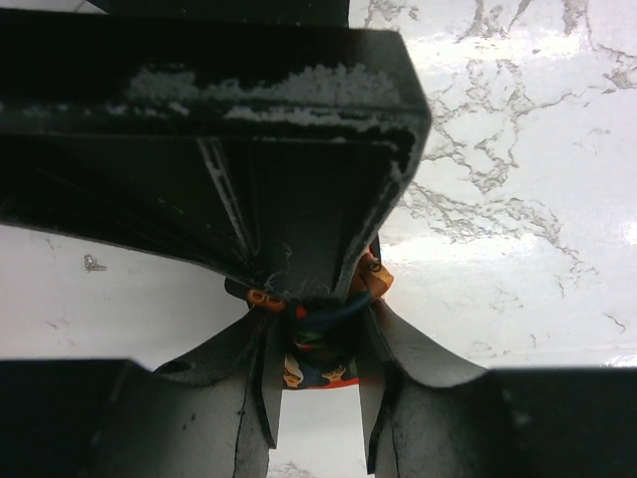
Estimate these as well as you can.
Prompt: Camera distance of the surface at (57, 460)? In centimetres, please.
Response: 3.0 cm.

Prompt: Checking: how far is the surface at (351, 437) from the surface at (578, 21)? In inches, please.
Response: It comes to 7.6 in.

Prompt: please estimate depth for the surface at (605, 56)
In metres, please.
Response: That's 0.139 m.

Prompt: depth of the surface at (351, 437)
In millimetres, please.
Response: Roughly 185 mm.

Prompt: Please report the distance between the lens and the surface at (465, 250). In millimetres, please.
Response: 160 mm.

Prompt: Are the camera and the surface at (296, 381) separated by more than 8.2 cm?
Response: yep

